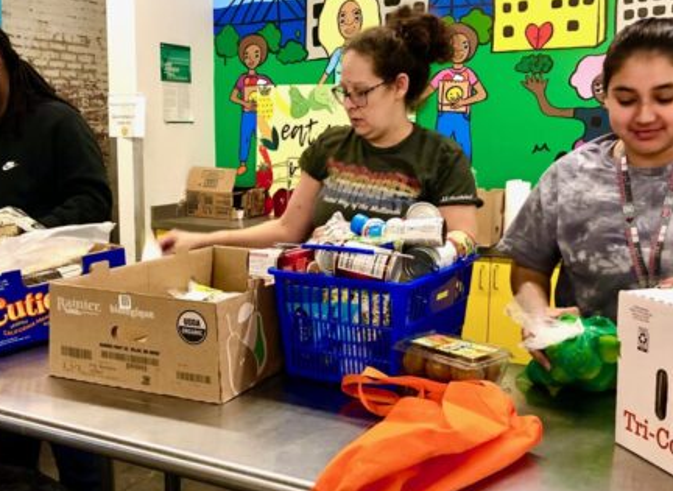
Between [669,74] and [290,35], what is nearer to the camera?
[669,74]

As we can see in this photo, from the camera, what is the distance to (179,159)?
4.24 meters

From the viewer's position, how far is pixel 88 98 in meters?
5.77

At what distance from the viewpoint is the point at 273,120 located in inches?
165

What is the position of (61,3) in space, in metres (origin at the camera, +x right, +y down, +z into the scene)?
(-2.00, -1.76, 5.51)

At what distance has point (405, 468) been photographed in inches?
40.9

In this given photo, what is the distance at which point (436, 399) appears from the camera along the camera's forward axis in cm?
123

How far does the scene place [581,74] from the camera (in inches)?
137

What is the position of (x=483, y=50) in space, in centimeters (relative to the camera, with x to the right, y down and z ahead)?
(73, -96, 370)

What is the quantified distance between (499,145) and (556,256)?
2.08 metres

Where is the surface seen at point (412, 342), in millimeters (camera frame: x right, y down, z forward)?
(135, 172, 1352)

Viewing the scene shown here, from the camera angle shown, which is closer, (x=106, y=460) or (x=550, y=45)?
(x=106, y=460)

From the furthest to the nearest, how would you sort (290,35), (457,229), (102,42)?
(102,42) > (290,35) > (457,229)

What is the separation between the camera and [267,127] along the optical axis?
4.22 metres

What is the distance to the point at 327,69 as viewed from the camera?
13.5 feet

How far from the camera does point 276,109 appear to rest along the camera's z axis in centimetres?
418

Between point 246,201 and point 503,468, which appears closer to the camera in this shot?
point 503,468

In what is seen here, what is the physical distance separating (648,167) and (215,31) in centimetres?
332

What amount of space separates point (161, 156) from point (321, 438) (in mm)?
3113

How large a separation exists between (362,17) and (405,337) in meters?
2.96

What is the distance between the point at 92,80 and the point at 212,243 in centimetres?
436

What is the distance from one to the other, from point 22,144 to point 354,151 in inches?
44.9

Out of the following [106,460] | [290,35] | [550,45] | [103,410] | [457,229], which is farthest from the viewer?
[290,35]
